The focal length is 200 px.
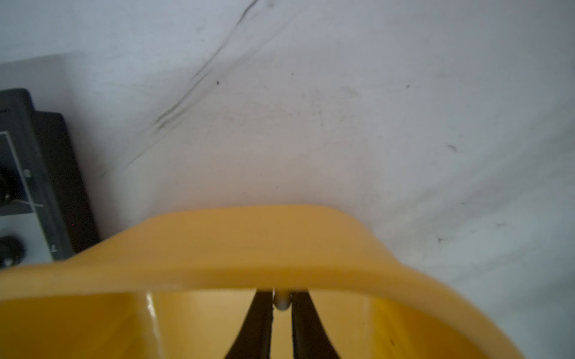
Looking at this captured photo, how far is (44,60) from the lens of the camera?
10.0 cm

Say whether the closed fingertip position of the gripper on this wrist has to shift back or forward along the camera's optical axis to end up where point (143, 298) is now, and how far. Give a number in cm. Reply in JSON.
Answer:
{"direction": "forward", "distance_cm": 2.3}

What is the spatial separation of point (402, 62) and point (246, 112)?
74 millimetres

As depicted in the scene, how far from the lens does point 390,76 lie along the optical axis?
0.298ft

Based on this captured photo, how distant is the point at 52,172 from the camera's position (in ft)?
0.293

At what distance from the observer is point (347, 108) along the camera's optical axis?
9.5 cm

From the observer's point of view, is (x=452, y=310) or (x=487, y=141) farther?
(x=487, y=141)

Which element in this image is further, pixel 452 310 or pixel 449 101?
pixel 449 101

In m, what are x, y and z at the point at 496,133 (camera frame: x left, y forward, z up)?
(-0.099, 0.092, 0.015)

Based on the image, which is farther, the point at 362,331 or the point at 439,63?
the point at 362,331

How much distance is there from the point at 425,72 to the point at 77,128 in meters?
0.172

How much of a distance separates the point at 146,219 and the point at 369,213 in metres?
0.120

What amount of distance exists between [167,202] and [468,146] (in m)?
0.153

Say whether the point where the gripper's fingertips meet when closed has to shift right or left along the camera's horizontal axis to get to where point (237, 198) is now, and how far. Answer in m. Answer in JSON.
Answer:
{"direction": "left", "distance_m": 0.021}

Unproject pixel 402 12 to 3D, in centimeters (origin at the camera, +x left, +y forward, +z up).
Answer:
(-5.3, 8.6, 6.3)

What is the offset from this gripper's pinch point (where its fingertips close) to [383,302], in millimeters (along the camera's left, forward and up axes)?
(-54, 9, -14)

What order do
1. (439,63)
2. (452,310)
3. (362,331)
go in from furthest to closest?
(362,331), (439,63), (452,310)

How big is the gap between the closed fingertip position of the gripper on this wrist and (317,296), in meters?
0.032

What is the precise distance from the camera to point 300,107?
0.096 metres

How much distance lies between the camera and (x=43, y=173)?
0.289 feet

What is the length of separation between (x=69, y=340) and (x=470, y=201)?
19.4 centimetres

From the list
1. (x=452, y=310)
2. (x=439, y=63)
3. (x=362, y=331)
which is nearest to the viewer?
(x=452, y=310)

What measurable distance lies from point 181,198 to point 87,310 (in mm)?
62

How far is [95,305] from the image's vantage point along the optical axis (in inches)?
3.85

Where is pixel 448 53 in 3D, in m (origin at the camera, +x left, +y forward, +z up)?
(-0.073, 0.087, 0.047)

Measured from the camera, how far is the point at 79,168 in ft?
0.352

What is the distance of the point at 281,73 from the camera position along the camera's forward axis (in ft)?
0.308
